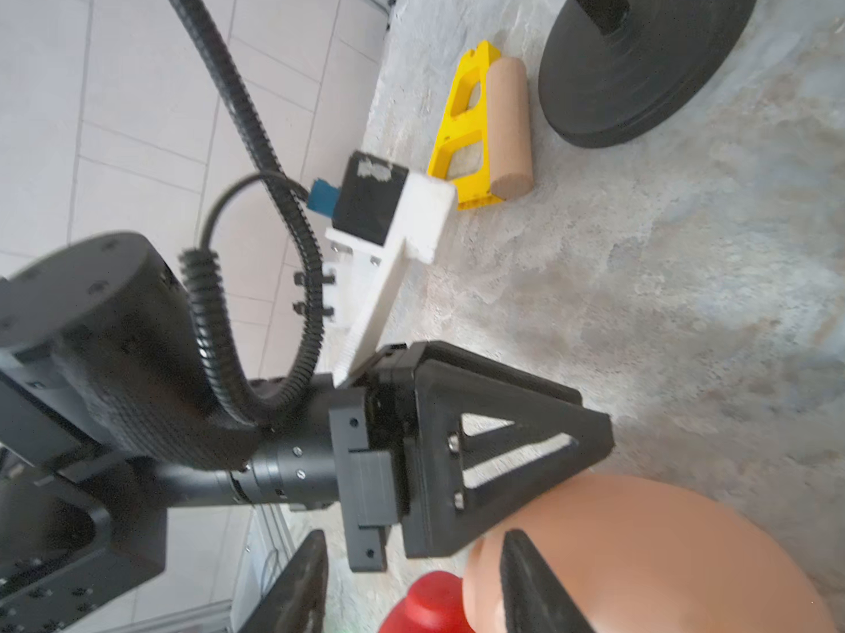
the wooden cylinder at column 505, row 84 distance from fingertips: 291 mm
the black round-based stand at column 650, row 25 lateral side vs the fingertips: right
fingers-to-black round-based stand vertical offset, tool frame: up: 131 mm
the black round-based stand forward distance from tips along the approach axis: 193 mm
